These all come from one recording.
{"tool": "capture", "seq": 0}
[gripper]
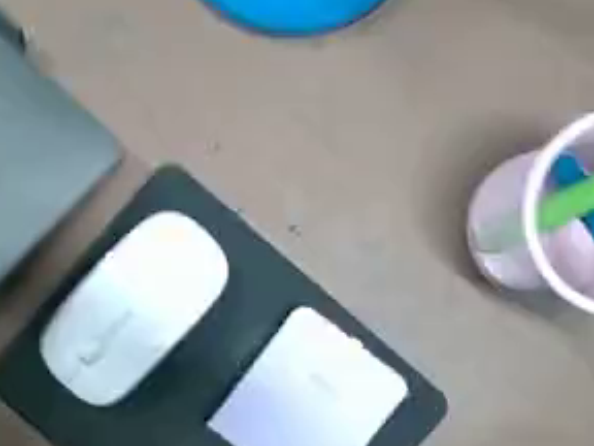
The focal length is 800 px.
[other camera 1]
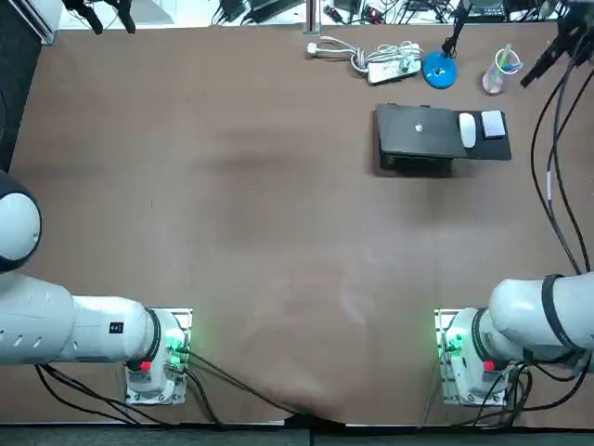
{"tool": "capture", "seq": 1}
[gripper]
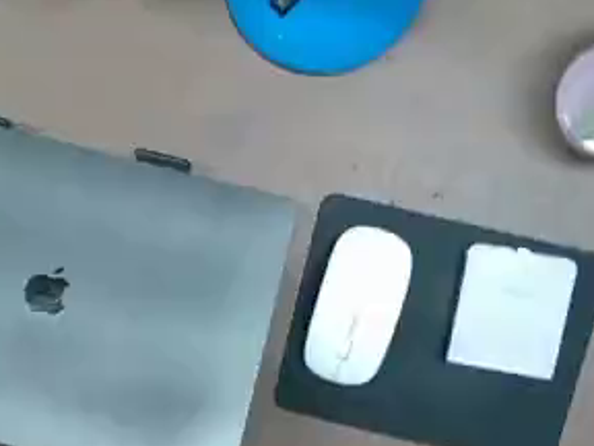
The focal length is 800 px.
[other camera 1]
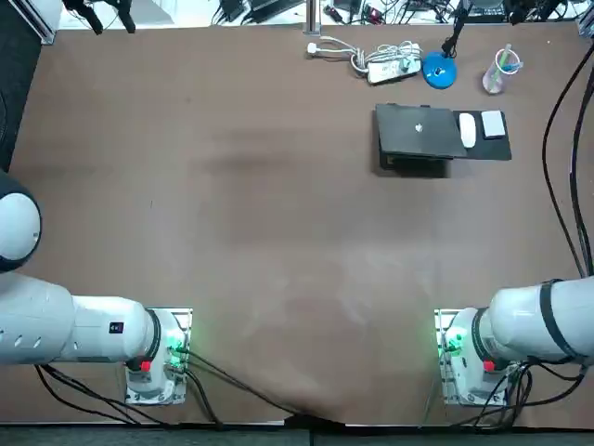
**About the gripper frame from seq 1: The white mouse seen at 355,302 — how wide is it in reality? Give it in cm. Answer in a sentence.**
The width across the white mouse seen at 355,302 works out to 5.8 centimeters.

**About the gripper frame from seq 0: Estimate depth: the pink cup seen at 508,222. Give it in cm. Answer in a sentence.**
The z-distance from the camera to the pink cup seen at 508,222 is 35.1 centimeters.

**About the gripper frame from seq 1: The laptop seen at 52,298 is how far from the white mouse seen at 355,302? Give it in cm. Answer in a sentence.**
Measured point to point, the white mouse seen at 355,302 and the laptop seen at 52,298 are 20.7 centimeters apart.

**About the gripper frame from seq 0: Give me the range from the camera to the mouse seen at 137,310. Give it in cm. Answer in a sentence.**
The mouse seen at 137,310 appears at a camera distance of 39.4 centimeters.

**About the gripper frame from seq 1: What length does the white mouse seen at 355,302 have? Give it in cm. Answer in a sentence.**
The maximum extent of the white mouse seen at 355,302 is roughly 11.1 centimeters.

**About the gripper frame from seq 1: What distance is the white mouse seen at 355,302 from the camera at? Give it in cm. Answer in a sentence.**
The distance between the lens and the white mouse seen at 355,302 is 55.2 centimeters.

